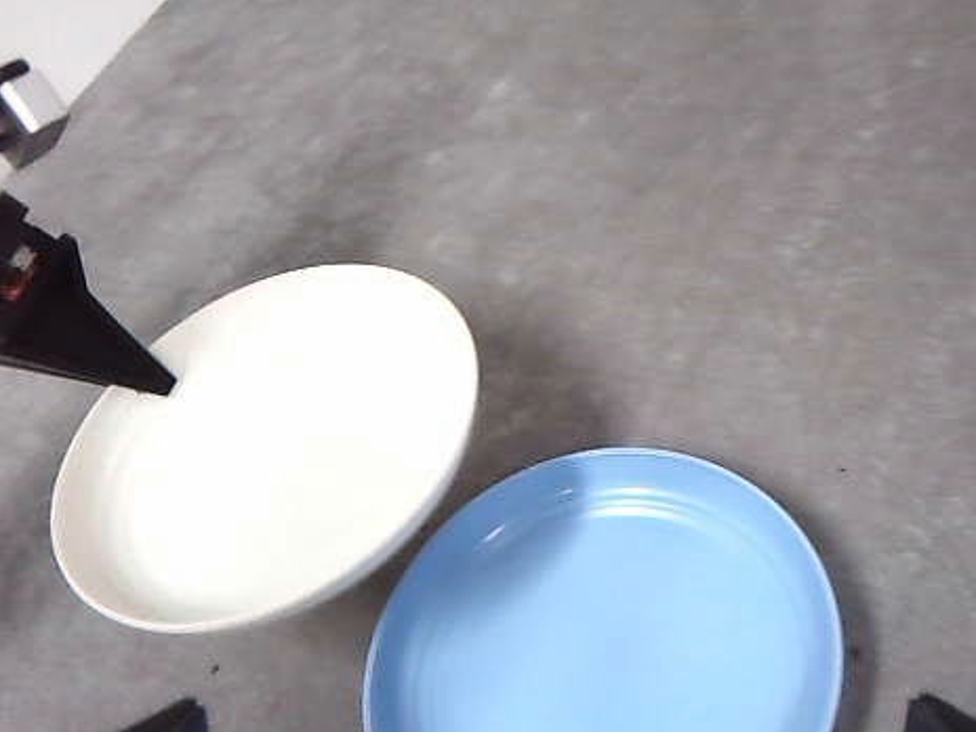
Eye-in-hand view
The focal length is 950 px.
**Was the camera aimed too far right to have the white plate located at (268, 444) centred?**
yes

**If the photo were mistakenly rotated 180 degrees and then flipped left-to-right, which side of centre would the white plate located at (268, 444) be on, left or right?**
left

